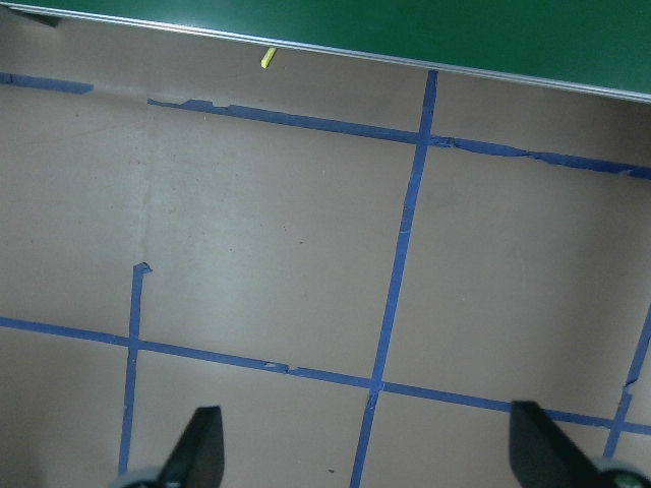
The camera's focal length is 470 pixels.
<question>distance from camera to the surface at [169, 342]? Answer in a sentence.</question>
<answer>It's about 0.478 m away.</answer>
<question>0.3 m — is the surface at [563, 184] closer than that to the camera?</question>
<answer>No.</answer>
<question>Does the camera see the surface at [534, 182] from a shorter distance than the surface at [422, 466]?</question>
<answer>Yes.</answer>
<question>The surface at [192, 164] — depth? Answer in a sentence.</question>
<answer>I'd say 0.440 m.</answer>
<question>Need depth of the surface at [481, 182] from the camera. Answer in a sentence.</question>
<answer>It's roughly 0.427 m from the lens.</answer>
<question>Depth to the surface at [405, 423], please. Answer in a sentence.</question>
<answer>Its depth is about 0.479 m.</answer>
